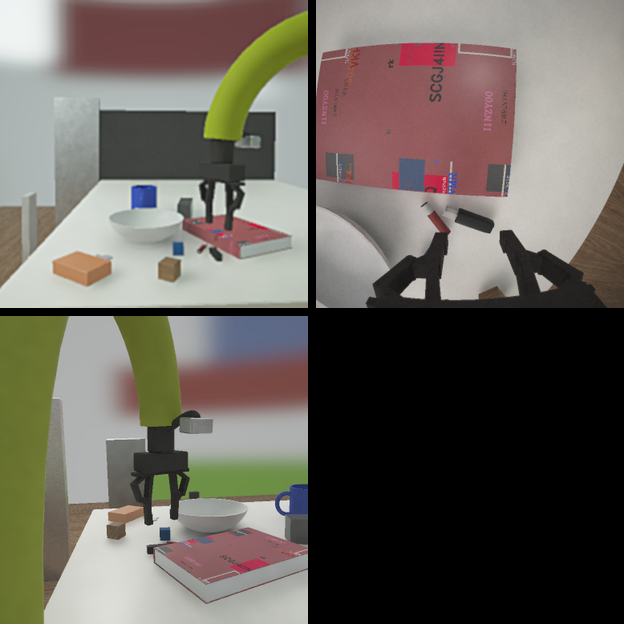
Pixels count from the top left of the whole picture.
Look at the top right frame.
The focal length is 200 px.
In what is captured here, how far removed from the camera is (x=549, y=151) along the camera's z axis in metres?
0.221

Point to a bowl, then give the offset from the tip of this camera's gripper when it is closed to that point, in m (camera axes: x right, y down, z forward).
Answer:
(330,256), offset (-0.205, 0.078, 0.057)

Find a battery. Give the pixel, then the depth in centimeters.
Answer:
(435, 218), 21.3 centimeters

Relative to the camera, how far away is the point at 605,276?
127.8 centimetres

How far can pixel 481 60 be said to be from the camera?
18.1 cm

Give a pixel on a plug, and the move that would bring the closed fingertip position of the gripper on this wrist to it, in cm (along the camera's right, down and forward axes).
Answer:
[469, 219], offset (-0.4, -0.2, 4.6)

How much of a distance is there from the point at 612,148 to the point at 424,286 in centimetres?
31.5

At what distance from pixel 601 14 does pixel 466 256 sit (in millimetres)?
386

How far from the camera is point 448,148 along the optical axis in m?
0.189

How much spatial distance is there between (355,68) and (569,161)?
0.262 meters

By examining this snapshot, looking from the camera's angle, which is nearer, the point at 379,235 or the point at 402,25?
the point at 402,25

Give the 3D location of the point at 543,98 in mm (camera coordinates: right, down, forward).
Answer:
(84, -63, 214)

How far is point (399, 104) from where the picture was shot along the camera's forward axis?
0.182m

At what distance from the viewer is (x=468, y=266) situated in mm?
232

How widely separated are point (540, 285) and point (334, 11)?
49.0 centimetres

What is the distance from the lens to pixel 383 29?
0.647 ft

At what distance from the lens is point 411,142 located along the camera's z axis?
186mm

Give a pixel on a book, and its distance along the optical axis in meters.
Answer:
[417,117], 0.184 meters

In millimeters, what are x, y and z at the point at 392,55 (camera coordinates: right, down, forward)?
(-76, -99, 176)

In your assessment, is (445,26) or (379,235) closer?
(445,26)
